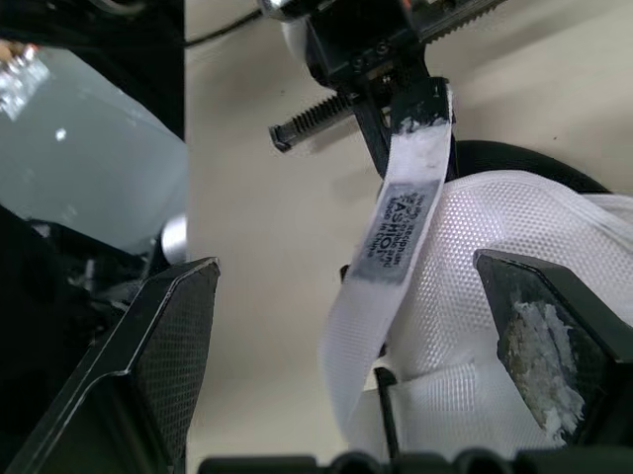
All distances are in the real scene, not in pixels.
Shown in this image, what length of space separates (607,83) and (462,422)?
0.554ft

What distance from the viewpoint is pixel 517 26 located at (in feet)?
0.67

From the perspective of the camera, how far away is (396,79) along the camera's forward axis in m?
0.15

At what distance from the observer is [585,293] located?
0.07m

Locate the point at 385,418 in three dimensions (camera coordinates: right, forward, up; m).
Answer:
(0.023, 0.130, -0.059)

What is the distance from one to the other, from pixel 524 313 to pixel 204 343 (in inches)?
2.78

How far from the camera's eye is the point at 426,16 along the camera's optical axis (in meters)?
0.14

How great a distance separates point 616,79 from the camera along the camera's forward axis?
0.18 metres

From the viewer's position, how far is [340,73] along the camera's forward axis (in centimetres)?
14.6

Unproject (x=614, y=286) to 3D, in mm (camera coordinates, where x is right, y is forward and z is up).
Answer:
(89, 114, -13)

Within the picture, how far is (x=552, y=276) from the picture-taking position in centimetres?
7.6

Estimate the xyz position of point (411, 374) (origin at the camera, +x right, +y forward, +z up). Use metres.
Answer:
(0.033, 0.134, -0.046)

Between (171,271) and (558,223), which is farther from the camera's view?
(558,223)

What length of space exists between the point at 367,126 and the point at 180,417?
13.0cm

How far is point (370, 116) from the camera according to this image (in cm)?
16.1

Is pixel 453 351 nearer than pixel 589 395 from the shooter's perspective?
No

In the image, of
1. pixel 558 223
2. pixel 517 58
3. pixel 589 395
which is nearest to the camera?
pixel 589 395

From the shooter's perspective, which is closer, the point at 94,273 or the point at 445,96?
the point at 445,96

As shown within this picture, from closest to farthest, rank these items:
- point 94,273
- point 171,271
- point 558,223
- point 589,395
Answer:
point 589,395
point 171,271
point 558,223
point 94,273

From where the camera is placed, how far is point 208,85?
0.29 metres

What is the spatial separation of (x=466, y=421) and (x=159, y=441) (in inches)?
3.53

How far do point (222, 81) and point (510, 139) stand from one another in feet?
0.67

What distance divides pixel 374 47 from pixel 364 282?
0.09m
